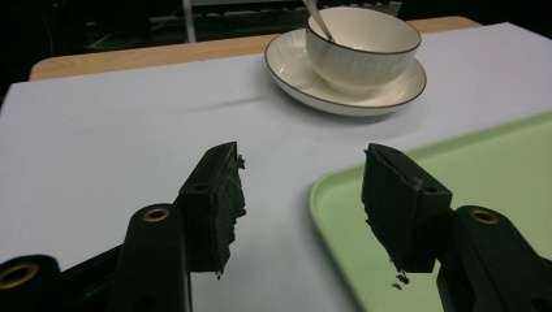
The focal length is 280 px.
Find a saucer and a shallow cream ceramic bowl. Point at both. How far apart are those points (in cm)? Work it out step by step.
Saucer: at (296, 77), depth: about 33.0 cm
Shallow cream ceramic bowl: at (359, 61), depth: about 25.5 cm
Offset across the image: about 5.3 cm
Depth offset = 33.0 - 25.5 = 7.5 cm
Straight-line distance = sqrt(offset across the image^2 + depth offset^2) = sqrt(5.3^2 + 7.5^2) = 9.2 cm
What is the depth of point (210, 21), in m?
1.929
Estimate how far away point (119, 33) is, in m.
1.713
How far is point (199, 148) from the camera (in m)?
0.249
